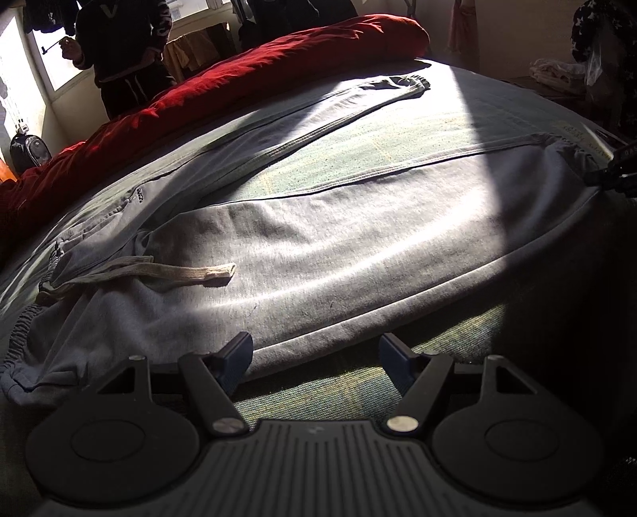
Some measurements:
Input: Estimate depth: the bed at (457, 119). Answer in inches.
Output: 16.2 inches.
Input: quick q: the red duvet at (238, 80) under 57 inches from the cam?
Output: Yes
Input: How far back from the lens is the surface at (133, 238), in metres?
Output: That's 0.338 metres.
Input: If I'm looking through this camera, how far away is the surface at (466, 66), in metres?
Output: Looks like 1.556 metres.
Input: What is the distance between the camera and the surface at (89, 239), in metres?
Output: It's about 0.389 metres away.
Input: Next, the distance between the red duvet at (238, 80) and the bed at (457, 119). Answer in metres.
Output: Estimated: 0.599 metres.
